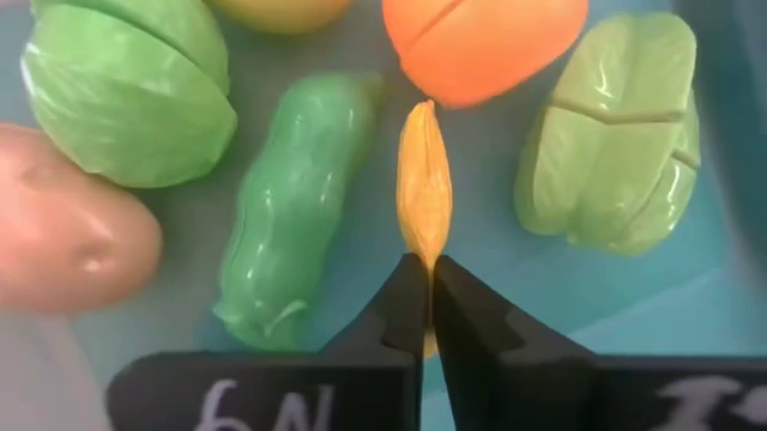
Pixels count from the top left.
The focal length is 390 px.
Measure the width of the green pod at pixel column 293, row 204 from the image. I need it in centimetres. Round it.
3 cm
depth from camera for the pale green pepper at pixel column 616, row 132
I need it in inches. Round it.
4 in
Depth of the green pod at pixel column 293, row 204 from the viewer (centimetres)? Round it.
10 cm
